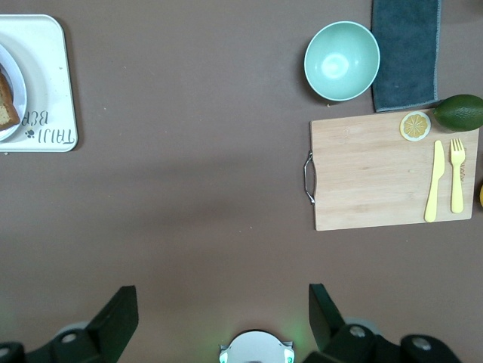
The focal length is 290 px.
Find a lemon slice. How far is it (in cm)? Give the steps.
Position in the image: (415, 126)
Endpoints: (400, 126), (430, 126)
Size in pixels = 430 − 400 = 30 px
Actual size ≈ 5.9 cm
Distance from the camera = focal length × actual size / size in pixels = 290 × 5.9 / 30 = 57.0 cm
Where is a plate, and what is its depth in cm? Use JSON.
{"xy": [20, 92], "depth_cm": 59.8}
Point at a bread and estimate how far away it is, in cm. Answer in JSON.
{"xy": [9, 116], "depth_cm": 57.9}
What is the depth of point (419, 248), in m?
0.642
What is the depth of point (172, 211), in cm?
64.9
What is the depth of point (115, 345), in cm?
12.3
